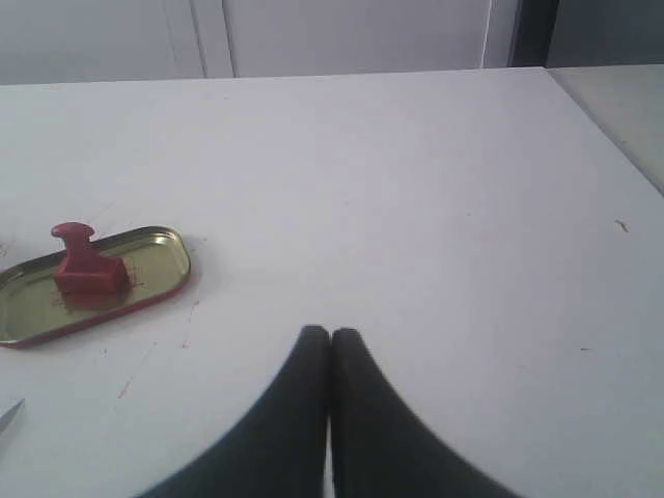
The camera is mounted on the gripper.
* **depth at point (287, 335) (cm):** 34
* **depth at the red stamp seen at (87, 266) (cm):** 38
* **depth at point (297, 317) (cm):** 35
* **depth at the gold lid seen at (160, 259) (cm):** 41
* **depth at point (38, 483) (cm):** 27
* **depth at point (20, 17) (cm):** 79
